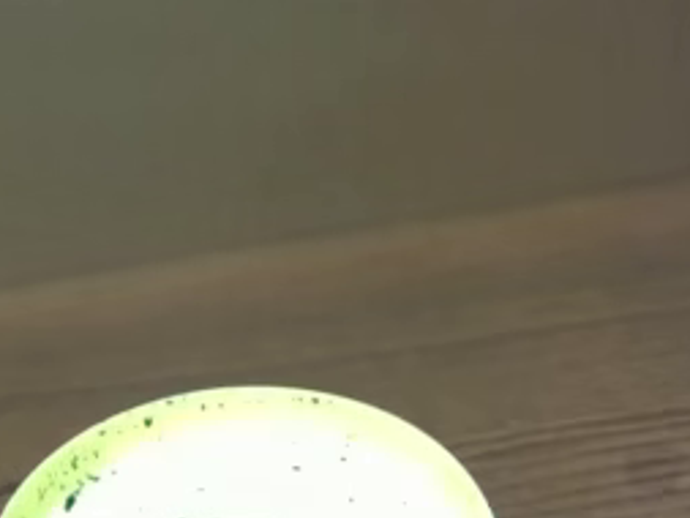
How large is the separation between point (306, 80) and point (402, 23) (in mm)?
68

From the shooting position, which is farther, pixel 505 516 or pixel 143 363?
pixel 143 363

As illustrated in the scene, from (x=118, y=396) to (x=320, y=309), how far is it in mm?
134

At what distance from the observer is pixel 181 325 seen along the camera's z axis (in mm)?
528

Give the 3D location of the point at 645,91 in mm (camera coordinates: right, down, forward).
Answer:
(187, -108, 639)

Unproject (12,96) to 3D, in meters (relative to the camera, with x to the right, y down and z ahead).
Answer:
(-0.215, -0.107, 0.550)

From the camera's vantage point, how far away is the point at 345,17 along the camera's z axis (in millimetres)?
577

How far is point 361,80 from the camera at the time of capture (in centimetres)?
59.5

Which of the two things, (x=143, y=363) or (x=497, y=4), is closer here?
(x=143, y=363)

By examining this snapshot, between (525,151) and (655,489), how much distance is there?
307 millimetres

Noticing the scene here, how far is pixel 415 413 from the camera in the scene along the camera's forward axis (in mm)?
433

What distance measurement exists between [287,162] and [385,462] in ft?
0.924

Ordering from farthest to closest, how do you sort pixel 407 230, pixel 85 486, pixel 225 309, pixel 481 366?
pixel 407 230 → pixel 225 309 → pixel 481 366 → pixel 85 486

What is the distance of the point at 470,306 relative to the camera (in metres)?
0.522

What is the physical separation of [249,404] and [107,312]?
0.190 meters

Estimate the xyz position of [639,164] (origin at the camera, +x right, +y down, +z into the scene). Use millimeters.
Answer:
(191, -62, 661)

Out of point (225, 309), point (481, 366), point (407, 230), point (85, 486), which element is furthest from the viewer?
point (407, 230)

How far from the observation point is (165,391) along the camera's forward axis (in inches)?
18.27

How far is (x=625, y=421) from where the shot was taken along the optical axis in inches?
16.50

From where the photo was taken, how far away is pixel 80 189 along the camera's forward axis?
1.917 ft

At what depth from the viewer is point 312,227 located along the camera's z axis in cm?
63.0

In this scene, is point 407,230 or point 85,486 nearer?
point 85,486

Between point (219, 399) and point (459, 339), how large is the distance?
0.480 feet
